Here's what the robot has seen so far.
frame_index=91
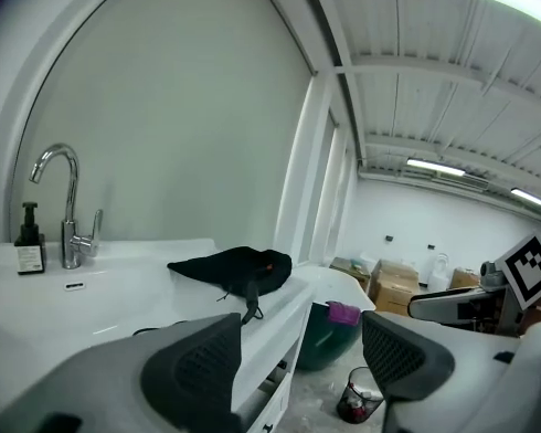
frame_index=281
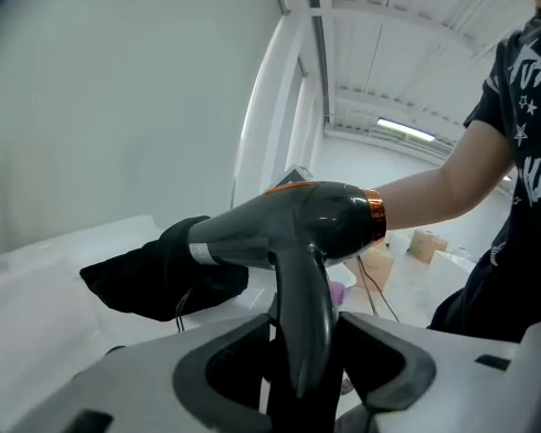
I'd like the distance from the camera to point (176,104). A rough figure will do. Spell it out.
Two feet

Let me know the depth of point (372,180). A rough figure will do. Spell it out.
Twelve feet

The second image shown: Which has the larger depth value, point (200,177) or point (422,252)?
Point (422,252)

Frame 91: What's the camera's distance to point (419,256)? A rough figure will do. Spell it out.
Ten feet

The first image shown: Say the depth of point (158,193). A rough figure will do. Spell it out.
Two feet

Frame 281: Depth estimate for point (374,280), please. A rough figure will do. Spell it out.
Five feet

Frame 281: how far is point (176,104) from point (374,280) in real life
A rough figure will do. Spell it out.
Eight feet

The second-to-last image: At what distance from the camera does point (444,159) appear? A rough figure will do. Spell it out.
Seven feet

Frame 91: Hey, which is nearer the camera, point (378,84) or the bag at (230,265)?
The bag at (230,265)

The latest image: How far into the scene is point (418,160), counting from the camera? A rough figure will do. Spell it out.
Eleven feet

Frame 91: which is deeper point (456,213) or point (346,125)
Point (456,213)

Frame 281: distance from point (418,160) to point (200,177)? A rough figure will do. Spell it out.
Sixteen feet

